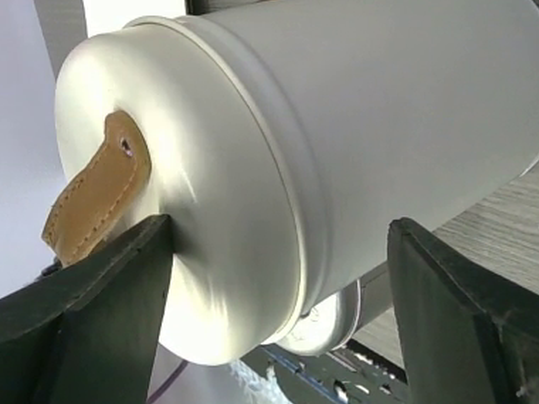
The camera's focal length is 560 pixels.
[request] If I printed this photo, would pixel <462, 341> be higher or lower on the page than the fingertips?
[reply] lower
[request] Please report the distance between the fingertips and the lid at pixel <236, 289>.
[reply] 2.1 cm
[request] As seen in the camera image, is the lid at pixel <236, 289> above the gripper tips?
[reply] no
